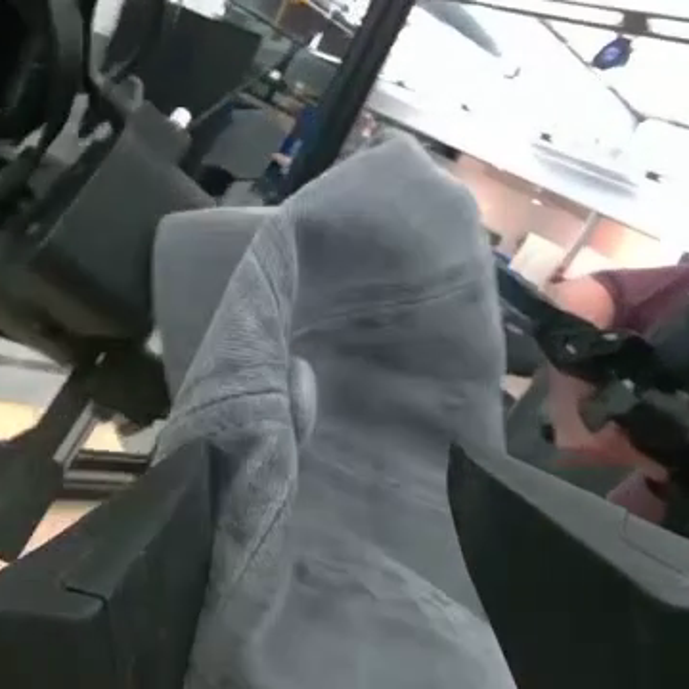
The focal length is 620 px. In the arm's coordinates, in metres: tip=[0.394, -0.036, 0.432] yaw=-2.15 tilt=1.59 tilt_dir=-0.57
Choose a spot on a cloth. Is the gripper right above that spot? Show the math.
Cloth: at (335, 353)
Going straight down, the gripper lands: below the image
Error right in the image ≈ 0.000 m
Error up in the image ≈ 0.026 m
Image right, in the arm's axes = (cos(yaw), sin(yaw)) = (cos(-2.15), sin(-2.15)) = (-0.547, -0.837)
Image up, in the arm's axes = (-sin(yaw), cos(yaw)) = (0.837, -0.547)
Move = error right × image right + error up × image up = 0.000 × (-0.547, -0.837) + 0.026 × (0.837, -0.547) = (0.022, -0.014) m
Target = tip + move = (0.394, -0.036) + (0.022, -0.014) = (0.416, -0.050) m
Length of the move = √(0.022² + (-0.014)²) = 0.026 m
Lined up (within 0.02 m)? 0.026 ≥ 0.02, so no
